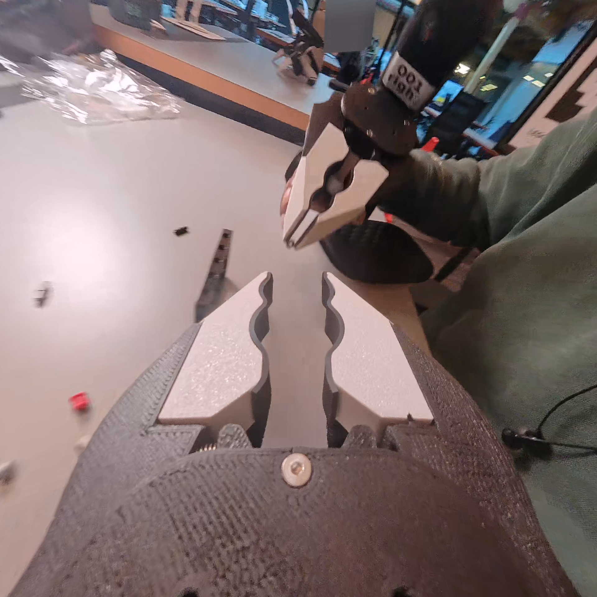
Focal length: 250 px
Prompt: Tell me if point <358, 153> is beyond 360 mm from the camera. Yes or no?
Response: no

Prompt: Tell me if point <223, 51> is beyond 500 mm from the camera. Yes or no?
Response: yes

Prompt: Tell me if point <118, 375> is beyond 99 mm from the camera. Yes or no?
Response: yes

Prompt: Tell me if point <290, 15> is beyond 2000 mm from the camera. Yes or no?
Response: yes

Prompt: Tell me if point <359, 100> is beyond 400 mm from the camera. Yes or no?
Response: no

Prompt: Tell me if point <348, 519> is beyond 74 mm from the camera. Yes or no?
Response: no

